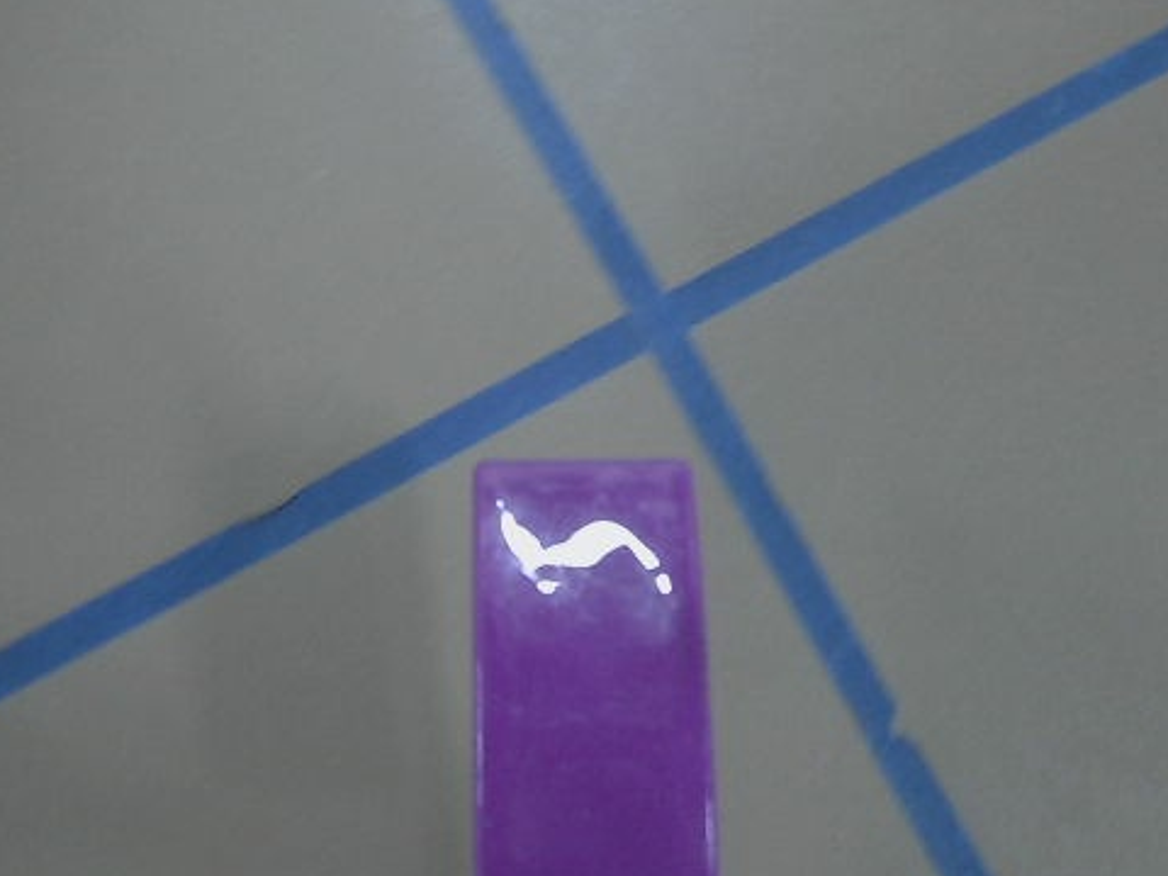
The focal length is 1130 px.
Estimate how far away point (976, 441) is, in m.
0.255
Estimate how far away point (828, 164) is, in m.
0.265
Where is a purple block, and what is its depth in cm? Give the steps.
Position in the image: (594, 706)
Edges: (479, 752), (712, 750)
Apparent span = sqrt((712 - 479)^2 + (752 - 750)^2) = 233 px
Physical span ≈ 3.1 cm
Depth = focal length * physical span / apparent span = 1130 * 3.1 / 233 = 15.0 cm
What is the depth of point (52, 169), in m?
0.265
